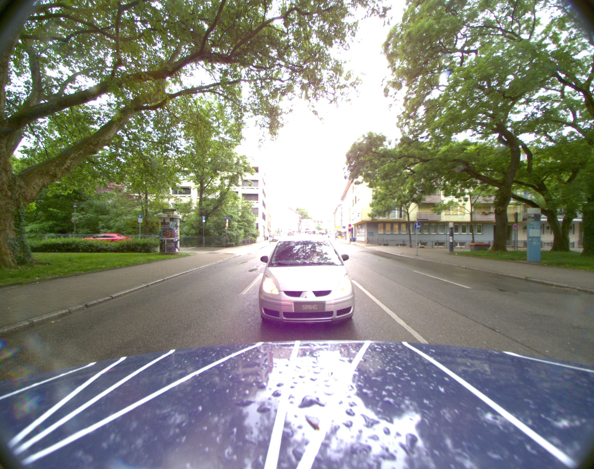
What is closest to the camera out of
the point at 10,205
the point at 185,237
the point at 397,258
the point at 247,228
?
the point at 10,205

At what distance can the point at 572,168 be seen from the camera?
15281 millimetres

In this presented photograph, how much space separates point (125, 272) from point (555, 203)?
20.2m

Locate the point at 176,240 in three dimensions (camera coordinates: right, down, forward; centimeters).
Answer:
(-833, 24, 1425)

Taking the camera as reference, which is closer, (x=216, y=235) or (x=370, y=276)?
(x=370, y=276)

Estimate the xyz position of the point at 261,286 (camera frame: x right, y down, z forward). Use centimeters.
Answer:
(-65, 88, 371)

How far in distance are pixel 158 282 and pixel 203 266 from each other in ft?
12.5

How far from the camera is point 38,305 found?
492 cm

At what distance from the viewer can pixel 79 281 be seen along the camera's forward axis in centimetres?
721

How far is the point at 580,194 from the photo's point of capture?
381 inches

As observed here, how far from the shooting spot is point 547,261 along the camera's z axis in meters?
10.9

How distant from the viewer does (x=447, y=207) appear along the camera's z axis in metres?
28.6

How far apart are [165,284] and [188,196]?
36.6 m

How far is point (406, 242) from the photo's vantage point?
34805mm

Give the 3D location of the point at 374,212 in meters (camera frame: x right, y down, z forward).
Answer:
(10.79, -3.42, 29.58)

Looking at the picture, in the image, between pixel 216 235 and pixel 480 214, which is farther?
pixel 480 214

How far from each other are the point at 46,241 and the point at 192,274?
15.8 meters

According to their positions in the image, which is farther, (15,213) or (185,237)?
(185,237)

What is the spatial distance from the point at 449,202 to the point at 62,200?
5054 cm

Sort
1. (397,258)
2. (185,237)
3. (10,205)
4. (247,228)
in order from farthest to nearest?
(247,228), (185,237), (397,258), (10,205)

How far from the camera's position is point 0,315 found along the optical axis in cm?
423

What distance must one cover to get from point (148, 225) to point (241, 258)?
1903 cm

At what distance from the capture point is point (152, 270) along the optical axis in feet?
30.9
